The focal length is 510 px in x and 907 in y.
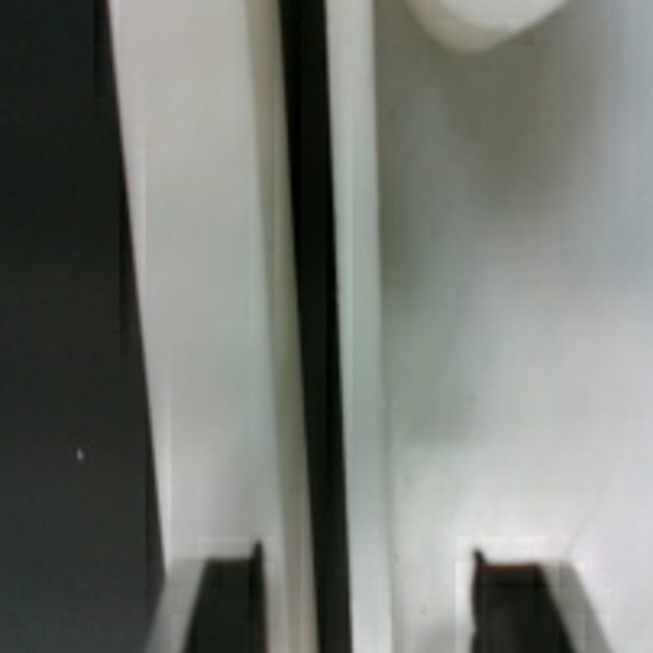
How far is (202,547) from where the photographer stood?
0.08 metres

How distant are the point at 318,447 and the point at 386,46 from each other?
0.04m

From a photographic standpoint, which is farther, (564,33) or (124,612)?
(124,612)

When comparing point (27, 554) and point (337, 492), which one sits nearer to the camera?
point (337, 492)

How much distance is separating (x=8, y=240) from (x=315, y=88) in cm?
7.1

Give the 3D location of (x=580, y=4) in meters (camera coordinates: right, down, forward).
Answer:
(0.048, -0.034, 0.096)

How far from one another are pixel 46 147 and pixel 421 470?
0.287ft

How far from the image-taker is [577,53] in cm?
9.7

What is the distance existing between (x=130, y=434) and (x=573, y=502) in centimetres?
9.6

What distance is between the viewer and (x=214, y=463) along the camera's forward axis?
0.08m

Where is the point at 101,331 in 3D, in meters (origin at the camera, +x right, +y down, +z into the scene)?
(-0.049, 0.001, 0.111)

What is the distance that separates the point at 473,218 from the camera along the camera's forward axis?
10.2 centimetres

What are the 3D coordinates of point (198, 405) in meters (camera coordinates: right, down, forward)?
(-0.020, 0.007, 0.079)

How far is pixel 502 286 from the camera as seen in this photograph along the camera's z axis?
0.340ft

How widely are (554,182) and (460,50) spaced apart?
0.079 feet

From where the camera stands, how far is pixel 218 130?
8.0cm

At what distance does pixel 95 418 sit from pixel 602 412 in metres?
0.11

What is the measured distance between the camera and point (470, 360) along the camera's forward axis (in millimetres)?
106

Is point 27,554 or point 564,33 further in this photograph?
point 27,554

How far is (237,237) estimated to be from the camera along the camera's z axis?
3.21 inches

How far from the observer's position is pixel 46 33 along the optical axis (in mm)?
104
